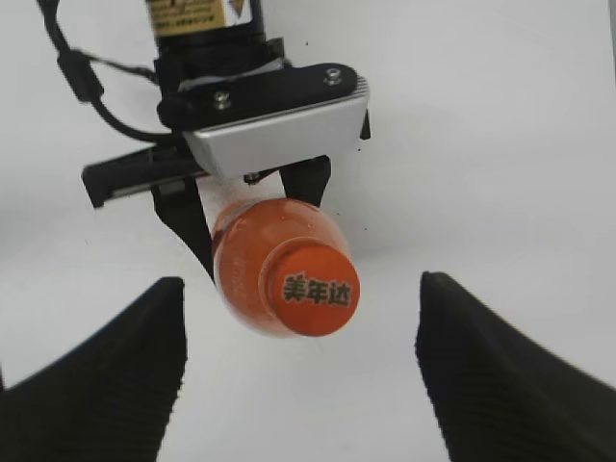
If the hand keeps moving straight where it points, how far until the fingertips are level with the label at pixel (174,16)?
Roughly 135 millimeters ahead of the tips.
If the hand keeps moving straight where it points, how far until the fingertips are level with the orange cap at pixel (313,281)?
Roughly 23 millimeters ahead of the tips.
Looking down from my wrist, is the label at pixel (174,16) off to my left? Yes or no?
yes
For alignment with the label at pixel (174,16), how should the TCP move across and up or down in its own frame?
Move 56 millimeters left and 65 millimeters up.
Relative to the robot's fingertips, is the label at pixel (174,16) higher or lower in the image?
In the image, the label at pixel (174,16) appears higher than the robot's fingertips.
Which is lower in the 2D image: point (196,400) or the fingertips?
Point (196,400) is lower in the 2D image.
